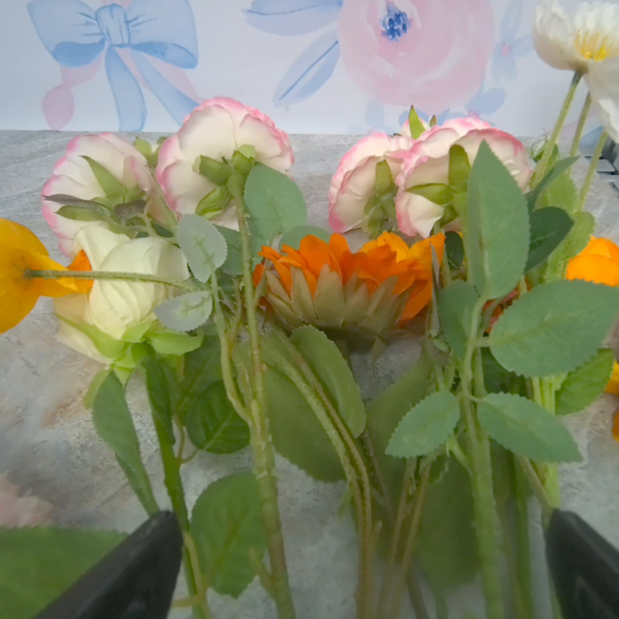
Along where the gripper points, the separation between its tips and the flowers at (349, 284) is 9.1 cm.
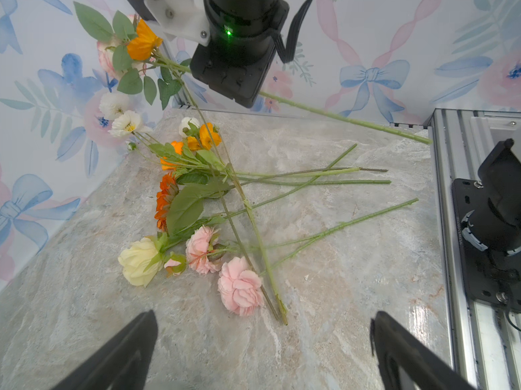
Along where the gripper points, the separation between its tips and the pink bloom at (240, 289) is 15.5 cm.
